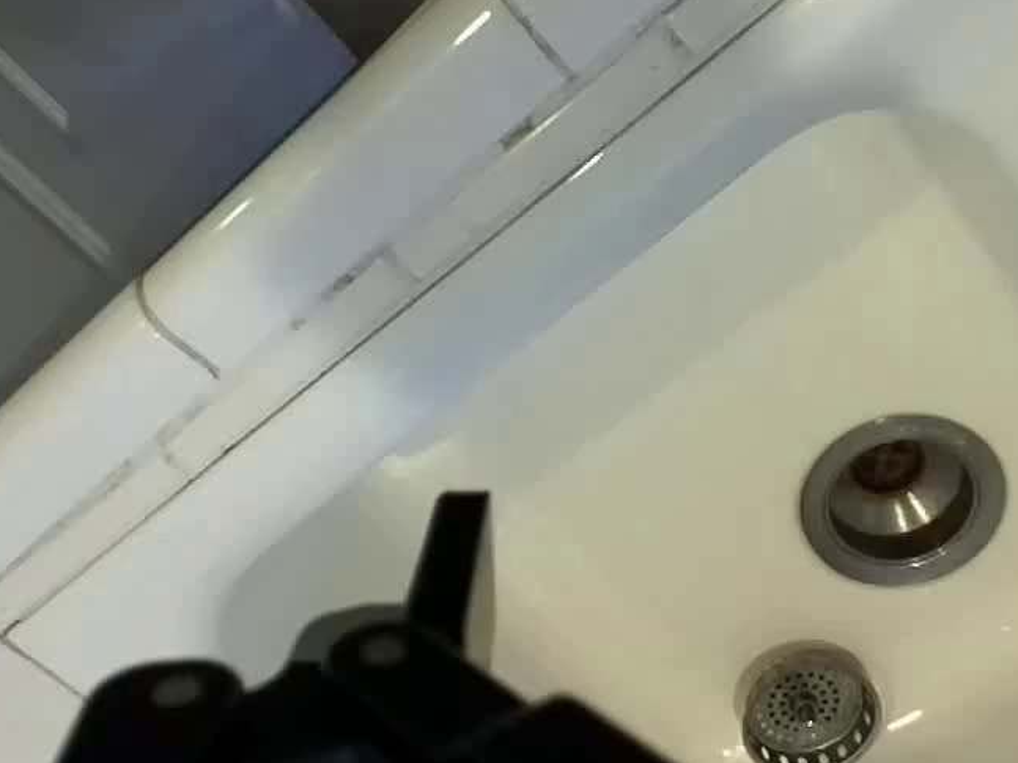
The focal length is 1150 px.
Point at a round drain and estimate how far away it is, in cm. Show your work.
Pixel: (903, 488)
Edge pixels: (801, 500), (1004, 500)
Size in the image = 1004 - 801 = 203 px
True size ≈ 11.3 cm
Depth = focal length * true size / size in the image = 1150 * 11.3 / 203 = 64.0 cm
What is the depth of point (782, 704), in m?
0.690
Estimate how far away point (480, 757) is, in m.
0.091
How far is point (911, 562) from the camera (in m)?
0.666
